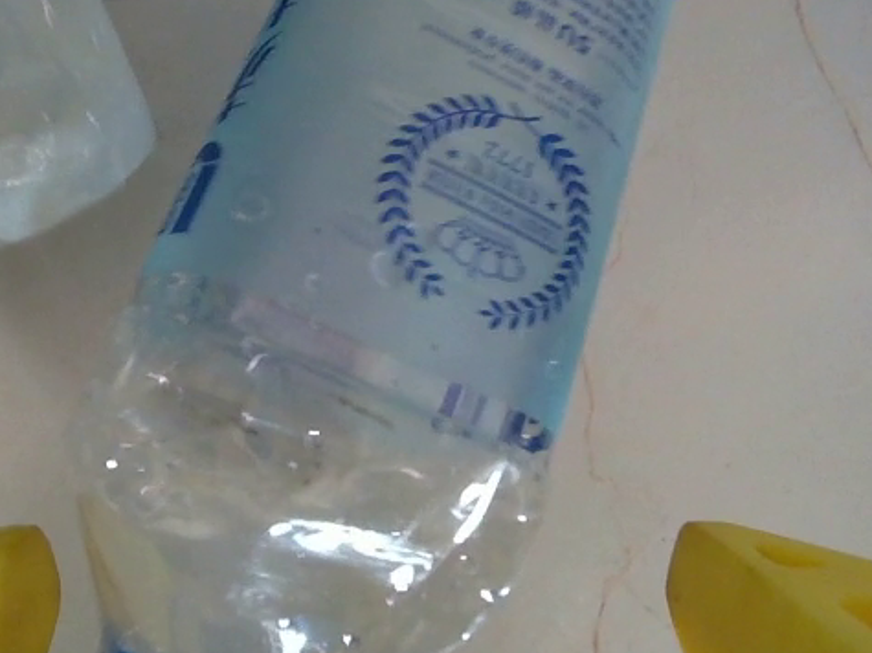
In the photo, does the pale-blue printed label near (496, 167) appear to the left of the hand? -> No
